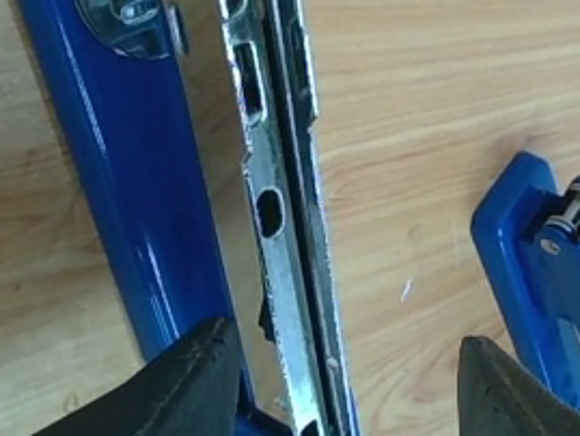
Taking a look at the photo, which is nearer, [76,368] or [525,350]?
[76,368]

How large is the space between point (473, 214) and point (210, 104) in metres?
0.13

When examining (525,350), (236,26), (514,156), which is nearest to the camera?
(236,26)

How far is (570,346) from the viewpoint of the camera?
0.28m

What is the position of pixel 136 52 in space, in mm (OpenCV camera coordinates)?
(-25, -27, 140)

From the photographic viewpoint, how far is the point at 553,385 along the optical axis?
287 mm

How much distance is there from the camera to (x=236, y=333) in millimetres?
150

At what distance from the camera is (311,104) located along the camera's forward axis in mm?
138

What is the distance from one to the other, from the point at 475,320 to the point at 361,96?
0.317 ft

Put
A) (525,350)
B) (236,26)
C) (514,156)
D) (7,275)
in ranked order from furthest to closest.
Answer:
(525,350) → (514,156) → (7,275) → (236,26)

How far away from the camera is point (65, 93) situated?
0.14m

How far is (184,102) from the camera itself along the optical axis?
0.484 feet

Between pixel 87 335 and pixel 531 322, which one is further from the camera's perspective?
pixel 531 322

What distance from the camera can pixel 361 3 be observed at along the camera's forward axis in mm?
187

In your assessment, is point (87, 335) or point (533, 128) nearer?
point (87, 335)

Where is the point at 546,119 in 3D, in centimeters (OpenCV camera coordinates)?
(7.9, -3.0, 25.7)

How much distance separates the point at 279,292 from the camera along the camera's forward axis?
0.491 feet

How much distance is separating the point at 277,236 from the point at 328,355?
3.0 cm

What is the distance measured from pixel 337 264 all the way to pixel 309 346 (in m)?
0.05

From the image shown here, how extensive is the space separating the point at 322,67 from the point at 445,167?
57 millimetres

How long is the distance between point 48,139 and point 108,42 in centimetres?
2.0

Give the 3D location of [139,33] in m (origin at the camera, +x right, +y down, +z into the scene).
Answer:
(-0.024, -0.030, 0.139)

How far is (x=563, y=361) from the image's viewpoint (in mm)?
285
